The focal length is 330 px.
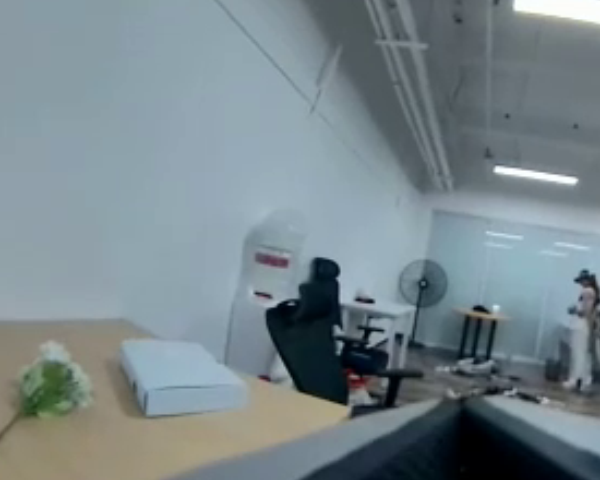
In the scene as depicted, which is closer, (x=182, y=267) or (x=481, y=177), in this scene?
(x=182, y=267)

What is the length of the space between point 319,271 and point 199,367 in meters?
1.80

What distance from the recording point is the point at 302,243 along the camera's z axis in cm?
198.5

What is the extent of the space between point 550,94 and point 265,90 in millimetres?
3542

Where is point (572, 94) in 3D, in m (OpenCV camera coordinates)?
(3.125, -1.881, 2.855)

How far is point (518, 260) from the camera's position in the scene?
401.4 cm

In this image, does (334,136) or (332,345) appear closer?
(332,345)

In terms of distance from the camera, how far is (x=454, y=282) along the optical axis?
4444mm

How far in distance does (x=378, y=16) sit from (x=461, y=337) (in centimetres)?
423.1

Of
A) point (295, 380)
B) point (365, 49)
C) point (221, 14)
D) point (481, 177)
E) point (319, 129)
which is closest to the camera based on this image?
point (295, 380)

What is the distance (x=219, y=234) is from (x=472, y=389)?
9.395 feet

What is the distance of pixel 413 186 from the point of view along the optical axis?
4.98 meters

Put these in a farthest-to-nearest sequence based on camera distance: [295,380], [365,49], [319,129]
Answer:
[365,49] > [319,129] > [295,380]

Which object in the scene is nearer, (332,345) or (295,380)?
(295,380)

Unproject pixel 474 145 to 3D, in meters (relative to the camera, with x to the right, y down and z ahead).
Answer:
(2.584, -1.527, 4.487)

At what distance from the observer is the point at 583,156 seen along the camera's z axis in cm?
358.4

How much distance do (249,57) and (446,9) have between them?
225.8cm

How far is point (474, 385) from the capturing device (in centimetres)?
302.5

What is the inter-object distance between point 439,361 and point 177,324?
11.356 feet

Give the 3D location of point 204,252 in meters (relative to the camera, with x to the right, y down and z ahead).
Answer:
(-0.467, 0.057, 1.718)

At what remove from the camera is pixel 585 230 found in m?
3.49

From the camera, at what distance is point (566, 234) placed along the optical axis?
368.0 cm

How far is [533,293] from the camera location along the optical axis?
3.84 metres
